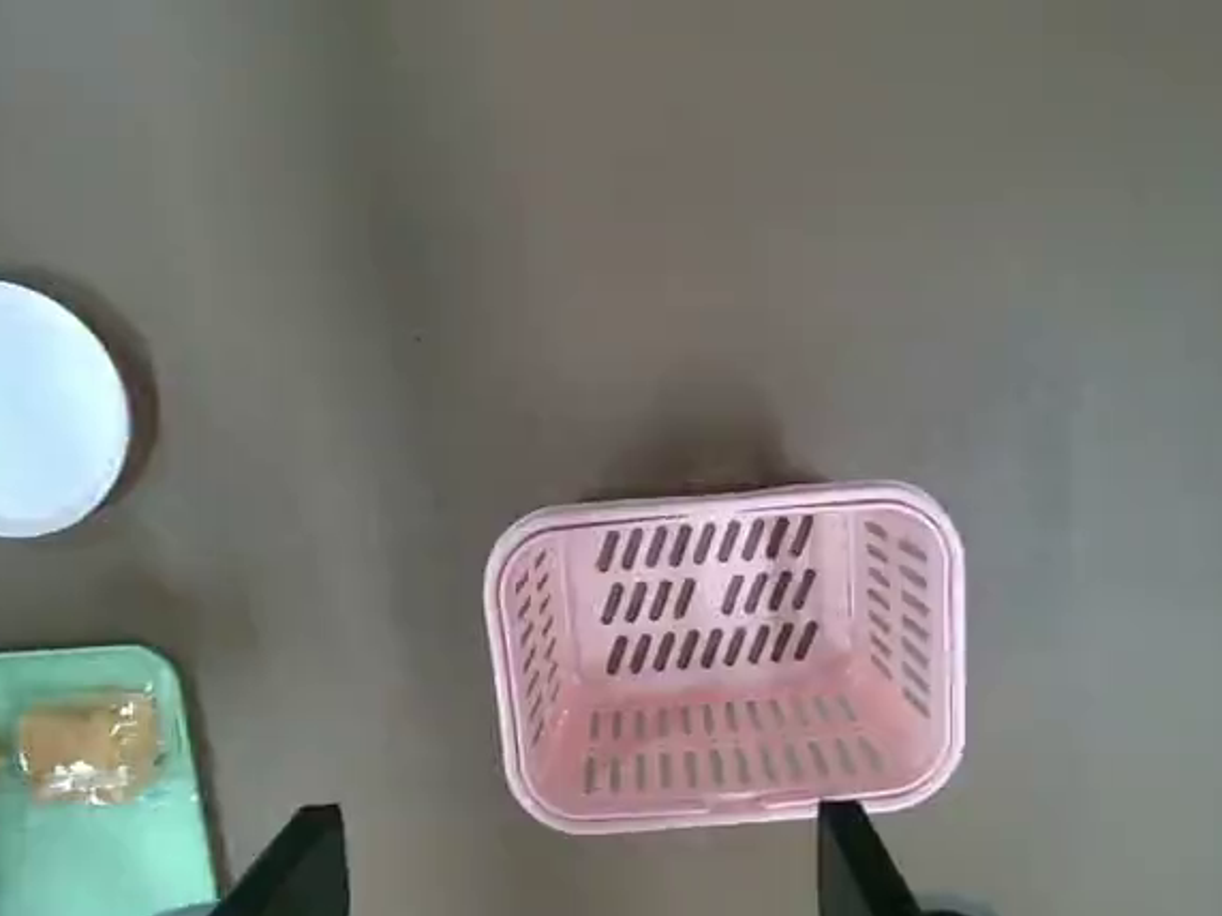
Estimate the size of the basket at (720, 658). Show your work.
Physical span ≈ 26.9 cm
Edge pixels: (496, 676), (961, 639)
Span in pixels = √((961 − 496)² + (676 − 639)²) = 466 px
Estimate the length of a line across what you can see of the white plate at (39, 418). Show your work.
Physical span ≈ 17.3 cm
Edge pixels: (38, 294), (38, 533)
Span in pixels = 533 − 294 = 239 px
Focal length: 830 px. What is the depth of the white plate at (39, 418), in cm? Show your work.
Distance from the camera = focal length × physical span / span in pixels = 830 × 17.3 / 239 = 60.1 cm
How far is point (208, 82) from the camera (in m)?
0.560
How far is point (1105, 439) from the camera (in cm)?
59.7
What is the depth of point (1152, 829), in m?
0.655
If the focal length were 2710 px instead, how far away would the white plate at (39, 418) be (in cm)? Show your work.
Distance from the camera = focal length × physical span / span in pixels = 2710 × 17.3 / 239 = 196.2 cm
